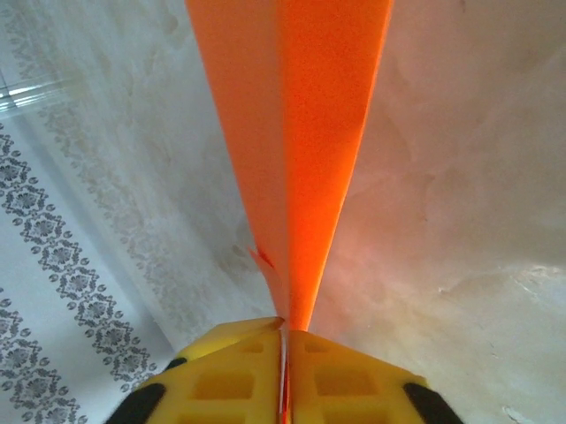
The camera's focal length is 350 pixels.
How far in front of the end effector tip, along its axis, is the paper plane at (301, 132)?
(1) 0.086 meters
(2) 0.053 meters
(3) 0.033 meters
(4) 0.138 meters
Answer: 3
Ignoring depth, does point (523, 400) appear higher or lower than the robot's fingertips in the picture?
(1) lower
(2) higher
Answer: 1
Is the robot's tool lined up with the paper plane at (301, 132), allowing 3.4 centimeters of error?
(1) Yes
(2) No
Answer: 2
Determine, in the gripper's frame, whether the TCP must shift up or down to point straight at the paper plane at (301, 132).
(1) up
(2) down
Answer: 1
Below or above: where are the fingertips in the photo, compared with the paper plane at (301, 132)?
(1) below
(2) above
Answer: 1
